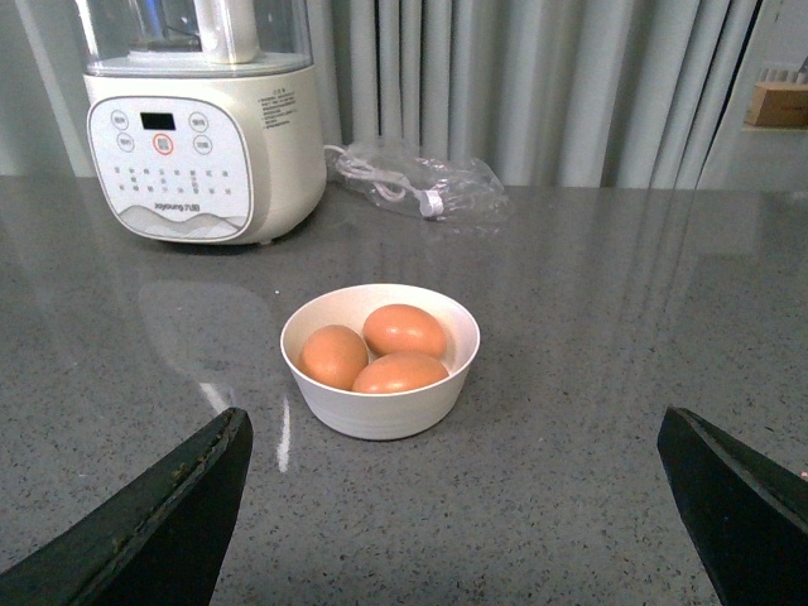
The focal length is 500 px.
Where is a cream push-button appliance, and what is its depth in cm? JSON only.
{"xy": [203, 120], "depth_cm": 42.7}
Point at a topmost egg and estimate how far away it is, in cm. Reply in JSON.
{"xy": [399, 327], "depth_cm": 32.6}
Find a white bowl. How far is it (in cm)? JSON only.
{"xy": [360, 415], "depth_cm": 26.7}
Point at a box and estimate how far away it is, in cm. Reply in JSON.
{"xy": [770, 100], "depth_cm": 68.7}
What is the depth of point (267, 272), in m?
0.48
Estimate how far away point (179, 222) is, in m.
0.47
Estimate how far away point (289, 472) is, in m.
0.27
